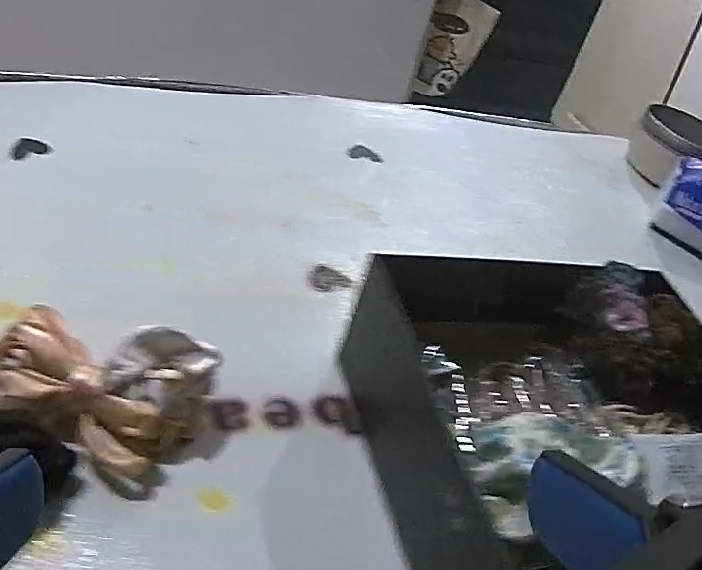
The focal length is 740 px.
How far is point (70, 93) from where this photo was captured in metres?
0.541

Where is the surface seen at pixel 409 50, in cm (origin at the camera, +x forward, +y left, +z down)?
(131.6, -11.3, -43.3)

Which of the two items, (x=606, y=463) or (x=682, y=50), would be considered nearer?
(x=606, y=463)

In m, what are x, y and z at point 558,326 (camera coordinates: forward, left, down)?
(0.416, -0.121, 0.024)

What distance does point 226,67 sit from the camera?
3.989 feet

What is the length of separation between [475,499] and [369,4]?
44.47 inches

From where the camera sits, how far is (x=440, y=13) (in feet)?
4.446

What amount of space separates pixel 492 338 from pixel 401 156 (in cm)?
23.8

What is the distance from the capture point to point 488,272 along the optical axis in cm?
38.1

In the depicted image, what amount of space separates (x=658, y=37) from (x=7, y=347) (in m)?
2.249

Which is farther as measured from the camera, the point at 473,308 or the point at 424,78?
the point at 424,78

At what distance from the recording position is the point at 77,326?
1.163ft

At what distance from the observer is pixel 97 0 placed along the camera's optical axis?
1067 mm

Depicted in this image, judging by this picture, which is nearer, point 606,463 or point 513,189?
point 606,463

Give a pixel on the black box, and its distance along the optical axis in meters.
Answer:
(391, 385), 0.325 meters

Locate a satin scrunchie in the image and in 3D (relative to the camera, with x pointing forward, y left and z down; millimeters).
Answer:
(100, 390), at (291, 103, 44)

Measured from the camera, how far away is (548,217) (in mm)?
587

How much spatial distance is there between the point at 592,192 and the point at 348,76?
75.4cm

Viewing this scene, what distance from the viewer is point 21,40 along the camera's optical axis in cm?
105.9
